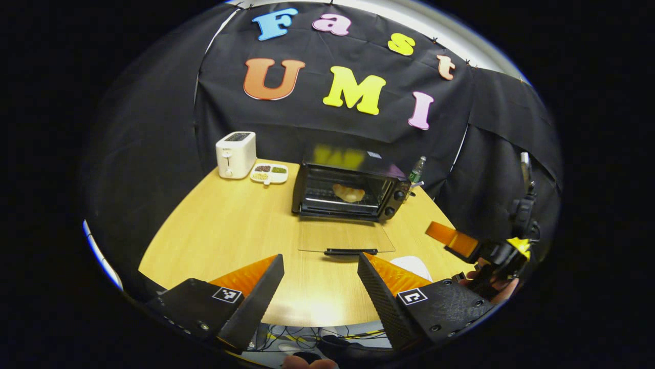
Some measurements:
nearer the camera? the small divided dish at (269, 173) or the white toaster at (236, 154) The white toaster.
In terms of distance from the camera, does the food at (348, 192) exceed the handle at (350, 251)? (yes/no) Yes.
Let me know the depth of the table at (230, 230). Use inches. Approx. 14.0 in.
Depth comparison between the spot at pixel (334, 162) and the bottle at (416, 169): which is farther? The bottle at (416, 169).
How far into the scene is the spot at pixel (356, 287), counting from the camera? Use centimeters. Approx. 29.8 cm.
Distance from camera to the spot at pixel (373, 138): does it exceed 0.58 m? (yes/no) Yes.
